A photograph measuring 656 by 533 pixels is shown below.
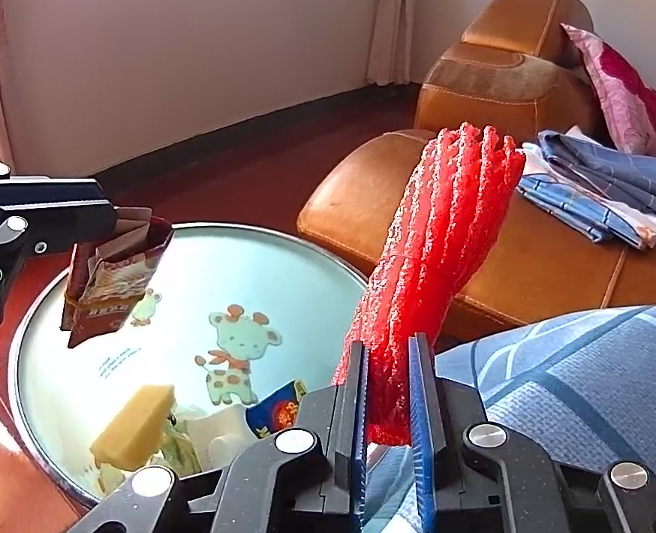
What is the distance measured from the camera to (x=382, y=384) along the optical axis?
0.380 feet

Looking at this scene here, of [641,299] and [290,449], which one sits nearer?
[290,449]

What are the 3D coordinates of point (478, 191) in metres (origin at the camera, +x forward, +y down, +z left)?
(0.138, -0.023, -0.047)

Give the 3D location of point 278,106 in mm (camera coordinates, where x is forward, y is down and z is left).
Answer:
(2068, -737, 244)

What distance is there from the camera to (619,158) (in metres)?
0.880

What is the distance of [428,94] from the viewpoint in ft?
3.737

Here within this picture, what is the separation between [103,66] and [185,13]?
366mm

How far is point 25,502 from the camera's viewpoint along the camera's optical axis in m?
0.620

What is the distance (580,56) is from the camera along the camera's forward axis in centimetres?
116.0

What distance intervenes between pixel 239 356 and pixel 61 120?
129.6 cm

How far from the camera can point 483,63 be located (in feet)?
3.569

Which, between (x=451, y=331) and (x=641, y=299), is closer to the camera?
(x=641, y=299)

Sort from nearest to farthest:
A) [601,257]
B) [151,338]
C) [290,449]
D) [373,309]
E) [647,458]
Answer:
[290,449]
[373,309]
[647,458]
[151,338]
[601,257]

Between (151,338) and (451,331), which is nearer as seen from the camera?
(151,338)

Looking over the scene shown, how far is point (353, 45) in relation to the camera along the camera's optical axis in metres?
2.280

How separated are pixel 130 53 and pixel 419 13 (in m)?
1.783

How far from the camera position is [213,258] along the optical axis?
1.068 ft

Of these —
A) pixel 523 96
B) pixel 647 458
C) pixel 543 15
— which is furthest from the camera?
pixel 543 15

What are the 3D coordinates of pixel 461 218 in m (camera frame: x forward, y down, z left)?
(0.135, -0.014, -0.040)

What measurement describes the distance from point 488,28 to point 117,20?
118.9 cm

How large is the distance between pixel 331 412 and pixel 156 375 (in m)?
0.298

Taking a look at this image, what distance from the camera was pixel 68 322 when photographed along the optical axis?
21.6 cm

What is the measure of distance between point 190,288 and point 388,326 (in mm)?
239
